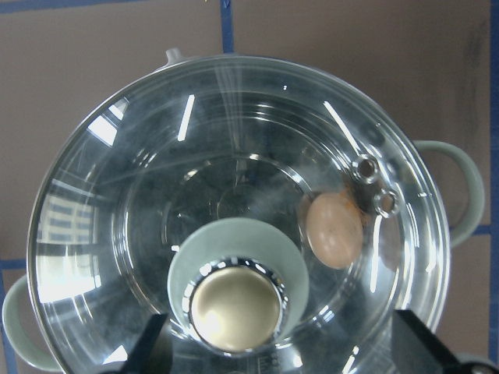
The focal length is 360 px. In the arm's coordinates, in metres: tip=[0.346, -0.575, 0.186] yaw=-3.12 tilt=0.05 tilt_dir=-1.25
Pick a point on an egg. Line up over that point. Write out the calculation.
Egg: pixel (333, 221)
Going straight down, the gripper lands at: (278, 319)
Gap right in the picture ≈ 0.047 m
Gap up in the picture ≈ 0.028 m
Picture right, in the arm's axes = (cos(yaw), sin(yaw)) = (cos(-3.12), sin(-3.12)) = (-1.000, -0.022)
Picture up, in the arm's axes = (-sin(yaw), cos(yaw)) = (0.022, -1.000)
Move = gap right × picture right + gap up × picture up = 0.047 × (-1.000, -0.022) + 0.028 × (0.022, -1.000) = (-0.046, -0.029) m
Target = tip + move = (0.346, -0.575) + (-0.046, -0.029) = (0.300, -0.604) m
Length of the move = √((-0.046)² + (-0.029)²) = 0.054 m
Lined up to begin with (within 0.02 m)? 0.054 ≥ 0.02, so no
